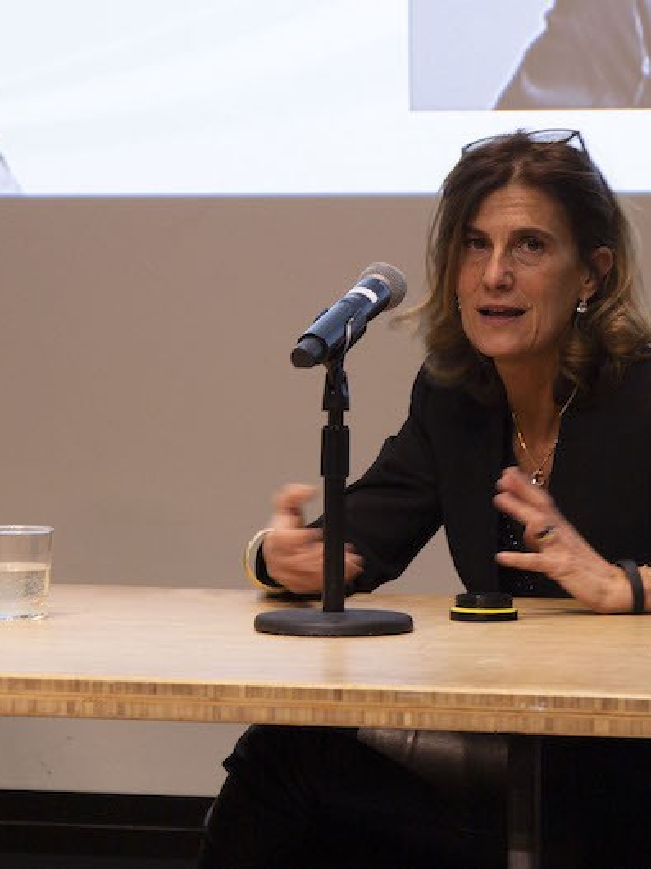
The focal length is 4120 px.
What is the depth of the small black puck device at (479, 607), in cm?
428.0
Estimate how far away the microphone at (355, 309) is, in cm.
410.9
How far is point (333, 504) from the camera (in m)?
4.137
